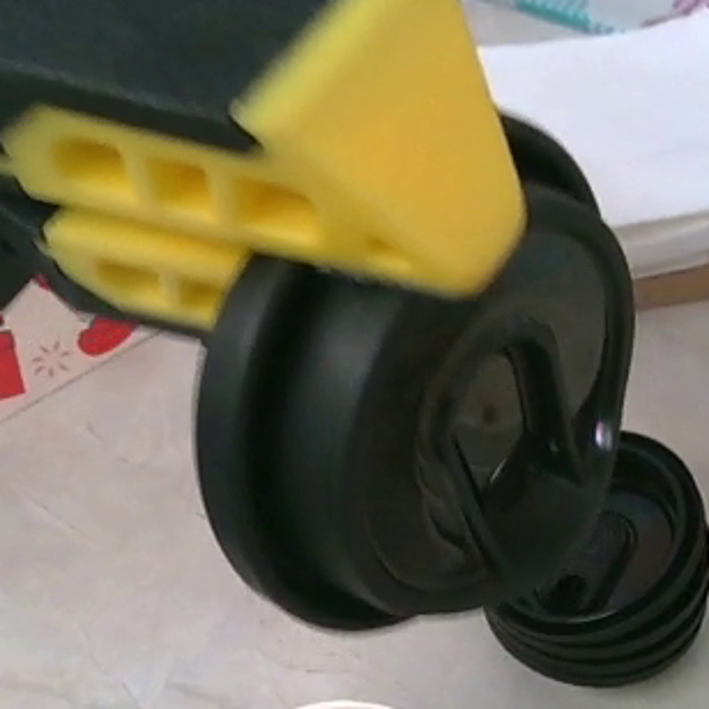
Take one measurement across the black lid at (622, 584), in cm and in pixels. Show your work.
Physical size ≈ 8.7 cm
Endpoints: (554, 674), (696, 488)
Size in the image = √((696 − 554)² + (674 − 488)²) = 234 px
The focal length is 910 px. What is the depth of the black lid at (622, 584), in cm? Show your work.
Distance = focal length × physical size / size in the image = 910 × 8.7 / 234 = 33.8 cm
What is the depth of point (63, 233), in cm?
12.8
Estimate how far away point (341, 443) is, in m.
0.122
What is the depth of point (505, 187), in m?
0.115
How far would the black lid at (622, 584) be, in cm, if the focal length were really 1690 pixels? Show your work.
Distance = focal length × physical size / size in the image = 1690 × 8.7 / 234 = 62.8 cm
